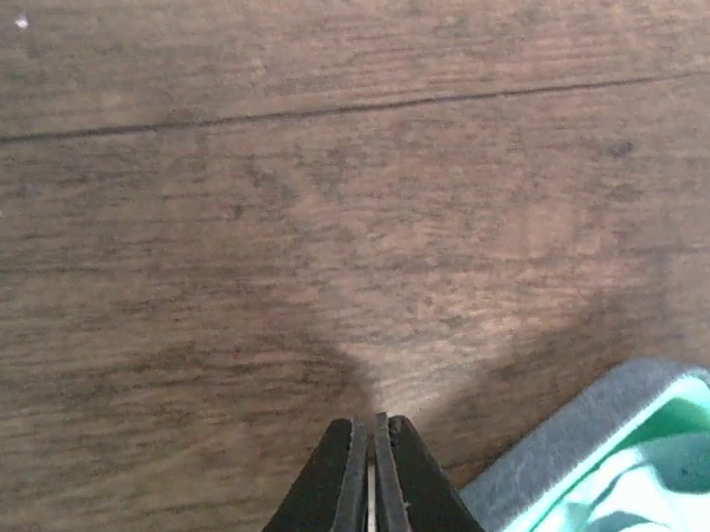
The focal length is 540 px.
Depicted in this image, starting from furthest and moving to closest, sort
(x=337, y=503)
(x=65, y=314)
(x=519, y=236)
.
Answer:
(x=519, y=236) → (x=65, y=314) → (x=337, y=503)

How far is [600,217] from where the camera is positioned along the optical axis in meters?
0.113

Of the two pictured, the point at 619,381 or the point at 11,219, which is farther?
the point at 619,381

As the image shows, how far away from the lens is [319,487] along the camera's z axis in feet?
0.223

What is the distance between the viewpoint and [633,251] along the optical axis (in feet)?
0.379

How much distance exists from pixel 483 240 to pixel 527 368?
0.092 feet

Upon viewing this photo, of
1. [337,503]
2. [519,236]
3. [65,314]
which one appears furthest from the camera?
[519,236]

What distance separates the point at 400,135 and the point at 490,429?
0.060 meters

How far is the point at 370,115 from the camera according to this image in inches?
3.83

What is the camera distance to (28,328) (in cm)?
8.4

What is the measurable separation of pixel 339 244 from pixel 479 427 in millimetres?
46

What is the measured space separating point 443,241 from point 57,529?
80 millimetres

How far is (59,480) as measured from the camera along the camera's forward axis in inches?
3.38

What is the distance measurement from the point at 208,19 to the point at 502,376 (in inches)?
3.34

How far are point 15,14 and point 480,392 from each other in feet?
0.334

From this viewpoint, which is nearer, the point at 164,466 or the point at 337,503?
the point at 337,503

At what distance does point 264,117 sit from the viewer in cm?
9.2

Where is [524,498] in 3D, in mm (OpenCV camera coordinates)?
(29, 40, 92)

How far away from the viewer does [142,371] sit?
0.089m

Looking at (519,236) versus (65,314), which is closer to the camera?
(65,314)

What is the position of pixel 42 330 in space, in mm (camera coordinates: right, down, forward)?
(-48, 10, 84)

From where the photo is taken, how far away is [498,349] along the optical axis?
0.107 metres

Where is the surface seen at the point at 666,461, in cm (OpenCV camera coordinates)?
(6.0, 3.7, 10.2)
